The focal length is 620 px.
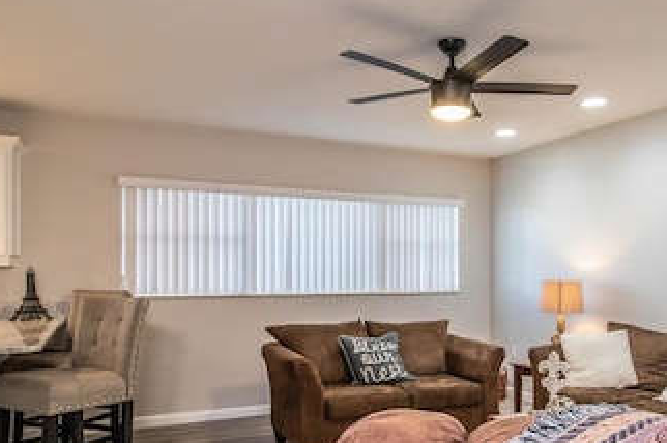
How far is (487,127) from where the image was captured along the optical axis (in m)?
5.32

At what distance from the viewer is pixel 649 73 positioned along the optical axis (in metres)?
3.80

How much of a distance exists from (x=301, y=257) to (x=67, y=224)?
1969 mm

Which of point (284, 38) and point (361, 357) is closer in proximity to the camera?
point (284, 38)

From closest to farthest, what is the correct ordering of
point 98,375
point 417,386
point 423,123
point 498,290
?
point 98,375 < point 417,386 < point 423,123 < point 498,290

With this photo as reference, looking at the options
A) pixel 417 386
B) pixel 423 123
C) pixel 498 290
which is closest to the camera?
pixel 417 386

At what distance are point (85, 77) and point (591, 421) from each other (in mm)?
4078

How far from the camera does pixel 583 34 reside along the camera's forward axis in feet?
10.6

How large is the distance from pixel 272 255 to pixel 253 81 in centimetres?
205

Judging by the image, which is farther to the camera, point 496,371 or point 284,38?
point 496,371

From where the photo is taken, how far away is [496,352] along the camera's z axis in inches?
173

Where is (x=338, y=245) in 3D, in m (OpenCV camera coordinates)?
(0.08, 0.25, 6.19)

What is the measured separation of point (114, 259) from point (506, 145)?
373cm

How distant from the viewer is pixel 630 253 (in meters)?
4.84

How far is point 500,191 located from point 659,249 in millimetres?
2300

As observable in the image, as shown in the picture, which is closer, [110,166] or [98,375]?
[98,375]

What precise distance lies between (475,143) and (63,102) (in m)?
3.51

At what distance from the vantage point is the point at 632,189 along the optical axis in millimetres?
4858

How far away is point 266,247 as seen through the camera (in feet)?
19.4

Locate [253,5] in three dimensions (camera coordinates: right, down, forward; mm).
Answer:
(-349, -1001, 3096)

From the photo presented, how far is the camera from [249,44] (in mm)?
3624

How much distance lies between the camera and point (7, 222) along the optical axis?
4.95 m

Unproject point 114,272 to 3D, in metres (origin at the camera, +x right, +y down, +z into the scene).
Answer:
(-1.78, 0.45, 5.44)
